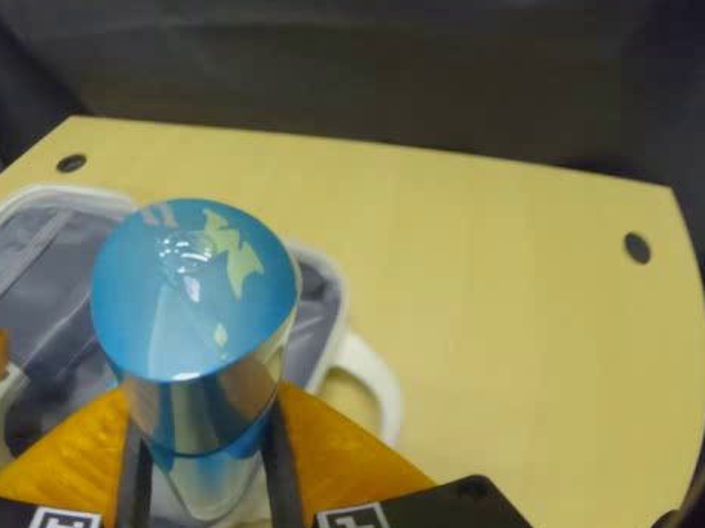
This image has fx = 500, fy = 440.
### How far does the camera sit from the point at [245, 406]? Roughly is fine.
0.09 metres.

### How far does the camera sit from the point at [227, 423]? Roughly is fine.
0.09 metres.

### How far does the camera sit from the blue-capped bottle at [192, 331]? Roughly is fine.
0.07 metres.

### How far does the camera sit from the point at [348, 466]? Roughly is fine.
0.10 metres.

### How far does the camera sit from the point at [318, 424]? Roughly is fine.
0.12 metres.

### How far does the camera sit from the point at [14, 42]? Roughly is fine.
0.54 metres.

